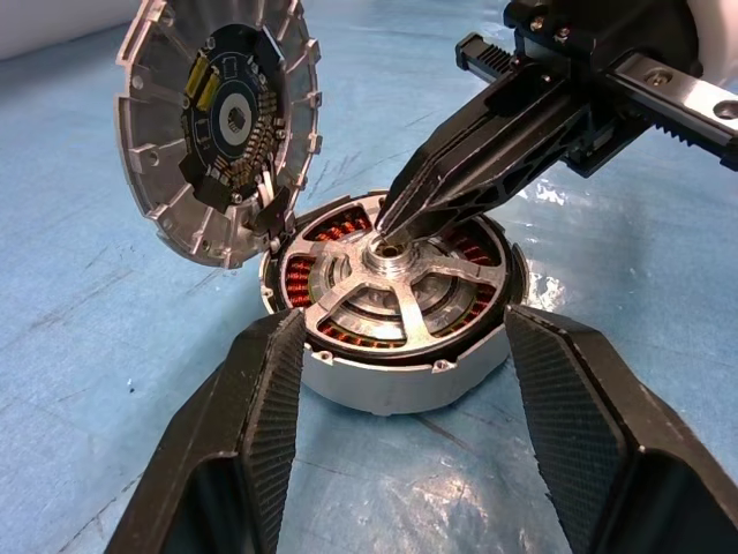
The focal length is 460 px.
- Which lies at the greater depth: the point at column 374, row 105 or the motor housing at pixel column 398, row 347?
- The point at column 374, row 105.
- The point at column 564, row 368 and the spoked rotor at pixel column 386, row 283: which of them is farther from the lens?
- The spoked rotor at pixel column 386, row 283.
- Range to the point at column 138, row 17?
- Roughly 8.7 centimeters from the viewpoint.
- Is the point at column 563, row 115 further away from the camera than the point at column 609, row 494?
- Yes
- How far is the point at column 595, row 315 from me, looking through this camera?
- I'd estimate 16.4 centimeters.
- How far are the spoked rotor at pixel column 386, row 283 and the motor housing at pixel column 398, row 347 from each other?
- I get 2.3 centimeters.
